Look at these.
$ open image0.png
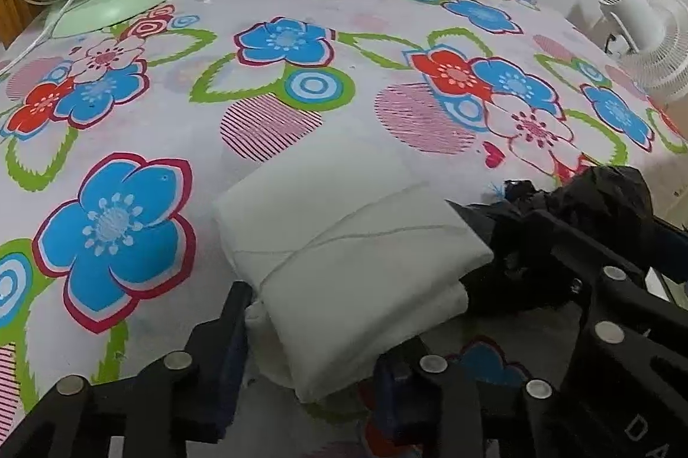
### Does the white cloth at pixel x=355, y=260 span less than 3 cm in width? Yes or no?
No

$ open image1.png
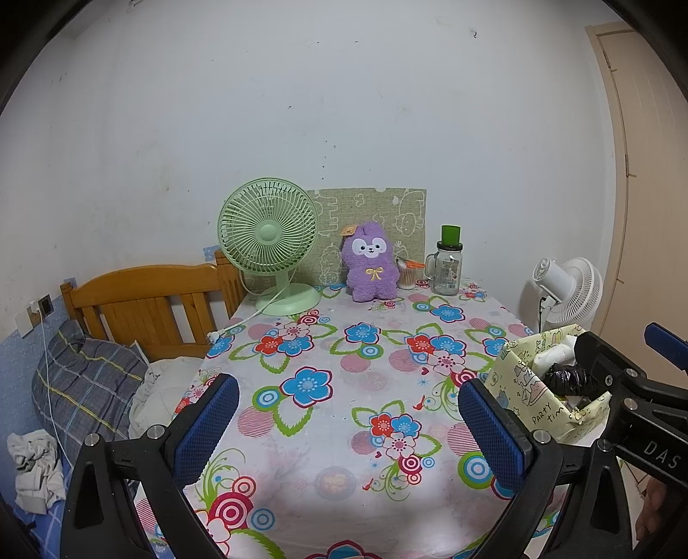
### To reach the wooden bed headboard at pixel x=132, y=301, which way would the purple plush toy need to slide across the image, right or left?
left

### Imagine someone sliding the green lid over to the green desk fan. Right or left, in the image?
left

